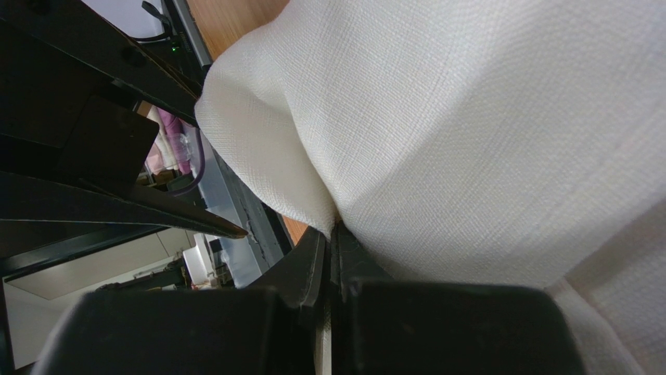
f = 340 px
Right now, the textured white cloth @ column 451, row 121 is 8 cm from the gripper tips.
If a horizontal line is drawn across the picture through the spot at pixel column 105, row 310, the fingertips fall above it.
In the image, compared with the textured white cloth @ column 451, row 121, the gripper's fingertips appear lower.
